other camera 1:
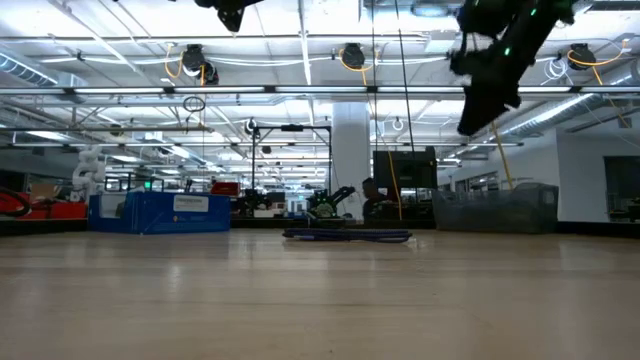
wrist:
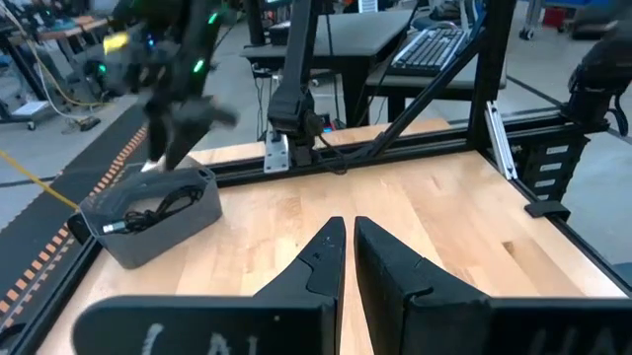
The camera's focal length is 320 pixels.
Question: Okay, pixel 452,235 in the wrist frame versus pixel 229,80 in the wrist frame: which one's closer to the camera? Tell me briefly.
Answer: Pixel 452,235 in the wrist frame, I think.

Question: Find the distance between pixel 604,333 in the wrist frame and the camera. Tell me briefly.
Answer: 3.5cm or so.

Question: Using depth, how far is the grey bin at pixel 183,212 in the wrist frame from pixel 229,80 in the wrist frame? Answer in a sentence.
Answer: I get 386.0cm.

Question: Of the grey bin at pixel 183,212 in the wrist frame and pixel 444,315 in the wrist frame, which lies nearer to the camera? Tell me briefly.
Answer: Should be pixel 444,315 in the wrist frame.

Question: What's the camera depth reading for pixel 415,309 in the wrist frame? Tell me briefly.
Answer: About 5.6cm.

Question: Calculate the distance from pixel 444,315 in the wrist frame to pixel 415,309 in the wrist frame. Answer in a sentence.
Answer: That's roughly 1.1cm.

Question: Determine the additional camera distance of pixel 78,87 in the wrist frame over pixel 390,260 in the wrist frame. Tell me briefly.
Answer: By about 376.4cm.

